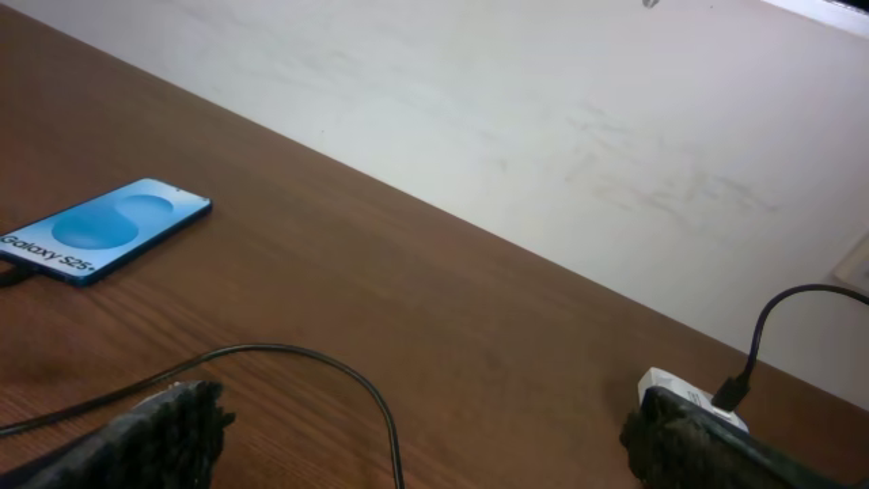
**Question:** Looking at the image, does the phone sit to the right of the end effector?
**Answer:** No.

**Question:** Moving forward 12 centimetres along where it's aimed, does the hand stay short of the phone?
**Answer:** Yes.

